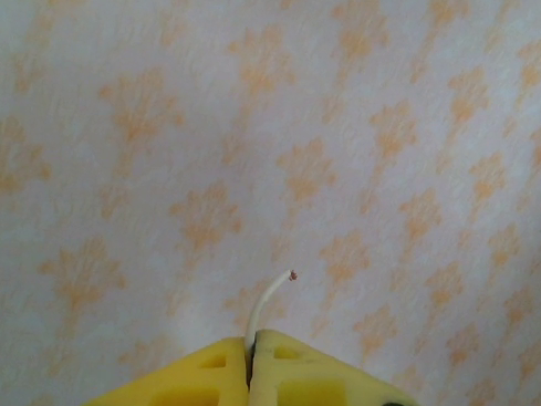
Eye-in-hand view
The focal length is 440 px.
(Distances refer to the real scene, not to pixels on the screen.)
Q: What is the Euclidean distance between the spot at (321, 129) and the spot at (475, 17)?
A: 7.5 in
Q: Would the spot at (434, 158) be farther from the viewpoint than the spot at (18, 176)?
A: yes
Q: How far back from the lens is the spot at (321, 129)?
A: 14.1 in
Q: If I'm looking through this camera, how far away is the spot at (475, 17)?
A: 16.0 in
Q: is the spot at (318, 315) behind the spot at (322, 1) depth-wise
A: yes
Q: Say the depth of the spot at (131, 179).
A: 11.7 in
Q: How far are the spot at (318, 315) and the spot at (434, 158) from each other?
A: 7.3 in
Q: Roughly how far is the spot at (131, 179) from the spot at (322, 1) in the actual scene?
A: 7.8 in
